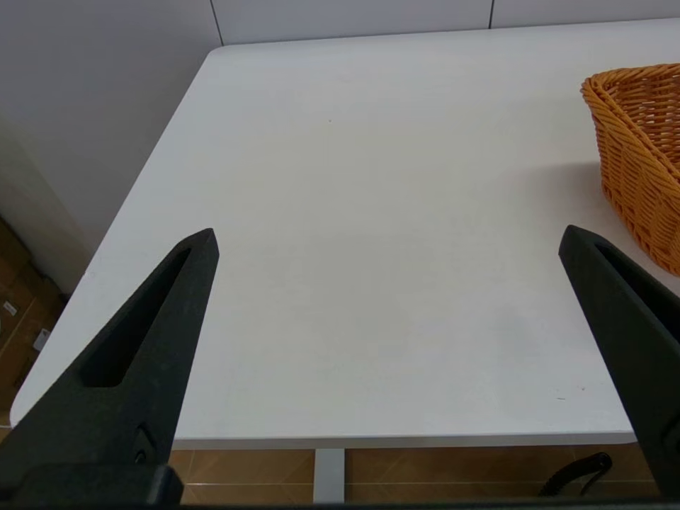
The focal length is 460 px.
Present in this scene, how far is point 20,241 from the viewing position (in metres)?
0.988

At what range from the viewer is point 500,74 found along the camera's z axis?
56.4 centimetres

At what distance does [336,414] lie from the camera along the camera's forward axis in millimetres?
281

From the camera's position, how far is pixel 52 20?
2.149 ft

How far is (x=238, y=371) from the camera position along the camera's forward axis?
0.309 meters

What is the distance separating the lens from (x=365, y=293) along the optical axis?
345 millimetres

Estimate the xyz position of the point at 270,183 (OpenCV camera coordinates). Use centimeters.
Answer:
(-6.6, -6.9, 44.7)

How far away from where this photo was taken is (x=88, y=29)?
2.172 feet

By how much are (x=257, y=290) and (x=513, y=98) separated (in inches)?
14.83

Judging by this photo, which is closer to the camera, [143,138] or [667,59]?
[667,59]

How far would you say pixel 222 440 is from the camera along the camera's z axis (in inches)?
10.97

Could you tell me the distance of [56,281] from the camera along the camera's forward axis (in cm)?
108.4

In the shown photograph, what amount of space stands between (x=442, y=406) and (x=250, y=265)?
0.188 m

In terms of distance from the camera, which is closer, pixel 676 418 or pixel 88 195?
pixel 676 418

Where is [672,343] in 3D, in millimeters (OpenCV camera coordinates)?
(59, 16, 78)

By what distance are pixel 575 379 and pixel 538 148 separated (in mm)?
260

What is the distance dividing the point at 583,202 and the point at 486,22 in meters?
0.392

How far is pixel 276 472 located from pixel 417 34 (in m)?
0.832

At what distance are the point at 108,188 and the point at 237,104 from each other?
433mm

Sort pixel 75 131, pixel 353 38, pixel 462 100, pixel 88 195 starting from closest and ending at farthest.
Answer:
pixel 462 100
pixel 353 38
pixel 75 131
pixel 88 195

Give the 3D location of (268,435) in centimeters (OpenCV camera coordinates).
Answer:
(-4.3, 10.9, 27.5)

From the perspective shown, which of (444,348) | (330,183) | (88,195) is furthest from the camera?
(88,195)

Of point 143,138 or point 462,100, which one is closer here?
point 462,100
